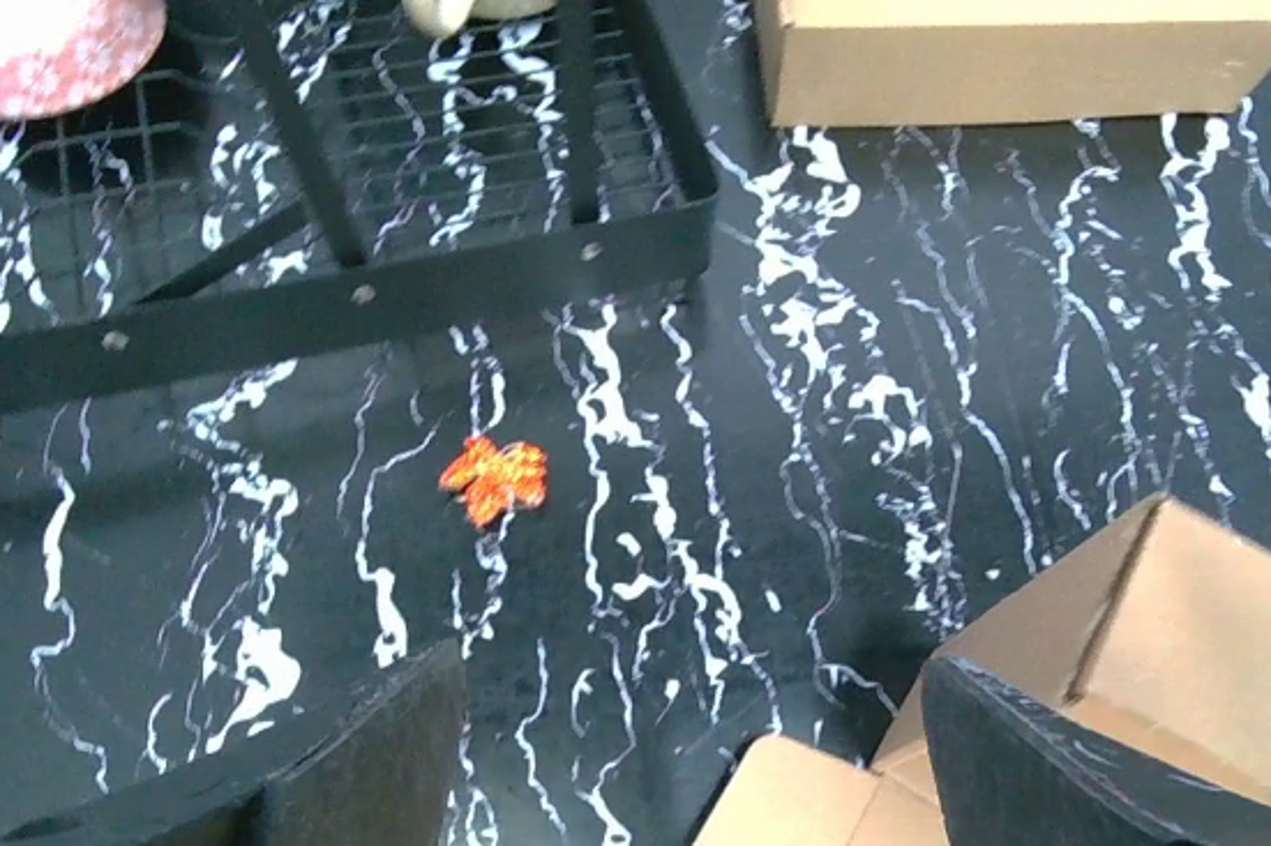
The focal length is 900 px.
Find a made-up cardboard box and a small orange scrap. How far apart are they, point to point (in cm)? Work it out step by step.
Made-up cardboard box: pixel (852, 61), depth: about 43.5 cm
Small orange scrap: pixel (499, 478), depth: about 40.2 cm
Offset in the image plane: about 26.4 cm
Depth offset = 43.5 - 40.2 = 3.3 cm
Distance = sqrt(offset in the image plane^2 + depth offset^2) = sqrt(26.4^2 + 3.3^2) = 26.6 cm
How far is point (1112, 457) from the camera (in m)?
0.43
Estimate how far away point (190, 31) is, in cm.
46.6
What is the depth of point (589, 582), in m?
0.40
